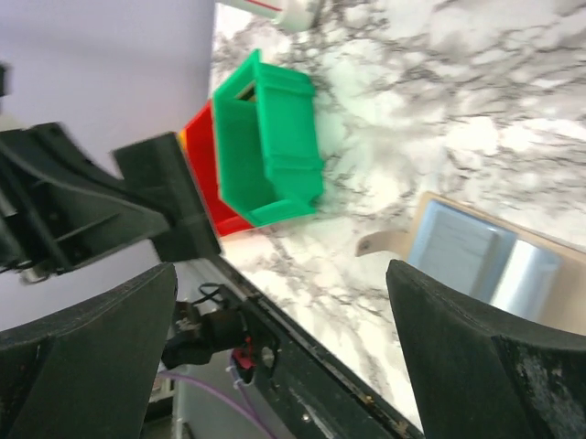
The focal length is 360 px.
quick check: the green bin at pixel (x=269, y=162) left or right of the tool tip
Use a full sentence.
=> To line up with the green bin at pixel (x=269, y=162), the gripper must shift left.
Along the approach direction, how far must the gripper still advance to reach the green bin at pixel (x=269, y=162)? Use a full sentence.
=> Looking down the gripper's axis, the fingertips are behind the green bin at pixel (x=269, y=162) by 20.0 centimeters.
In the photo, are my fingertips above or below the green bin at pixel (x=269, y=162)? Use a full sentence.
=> The fingertips appear below the green bin at pixel (x=269, y=162) in the photo.
